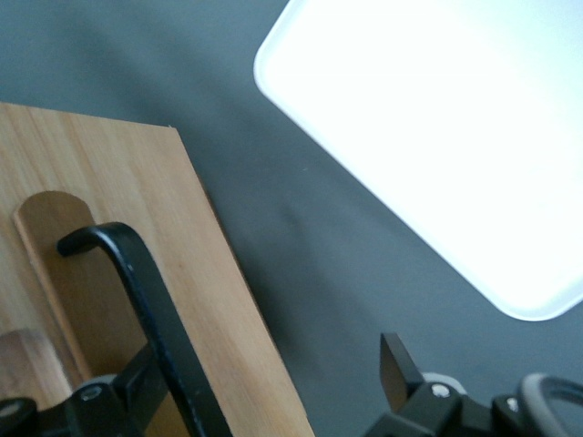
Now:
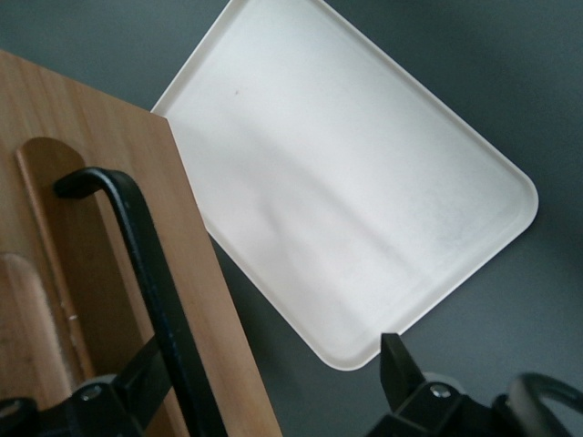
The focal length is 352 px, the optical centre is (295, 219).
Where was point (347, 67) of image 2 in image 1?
out of view
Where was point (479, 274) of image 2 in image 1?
out of view
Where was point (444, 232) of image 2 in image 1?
out of view
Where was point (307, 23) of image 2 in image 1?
out of view
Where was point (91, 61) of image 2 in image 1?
out of view
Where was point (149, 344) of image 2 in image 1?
on the gripper
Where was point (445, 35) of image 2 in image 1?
out of view
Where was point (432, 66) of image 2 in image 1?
out of view
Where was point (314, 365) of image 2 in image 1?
[485, 316]
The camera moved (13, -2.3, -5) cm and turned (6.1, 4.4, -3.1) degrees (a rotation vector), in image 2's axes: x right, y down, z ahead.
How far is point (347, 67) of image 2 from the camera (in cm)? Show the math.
In image 1: out of view, so can't triangulate
Estimated depth ≈ 35.7 cm
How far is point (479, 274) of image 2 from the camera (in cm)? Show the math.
In image 1: out of view, so can't triangulate
Estimated depth ≈ 33.2 cm
